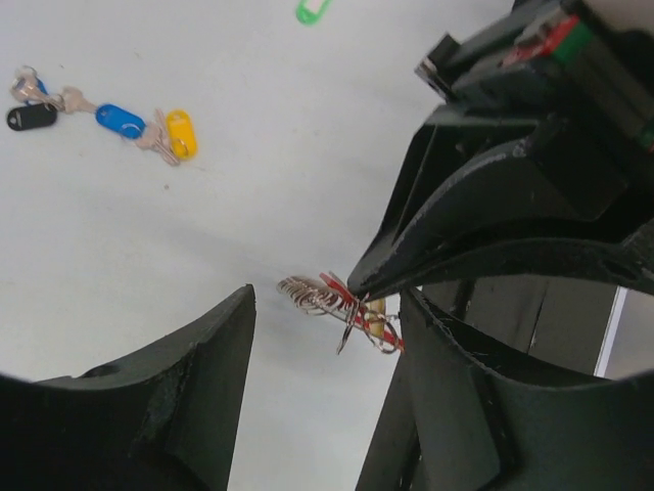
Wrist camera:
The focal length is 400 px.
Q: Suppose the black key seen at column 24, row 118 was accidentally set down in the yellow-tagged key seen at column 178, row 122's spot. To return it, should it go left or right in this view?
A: left
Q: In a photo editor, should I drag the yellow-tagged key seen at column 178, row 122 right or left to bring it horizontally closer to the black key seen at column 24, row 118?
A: left
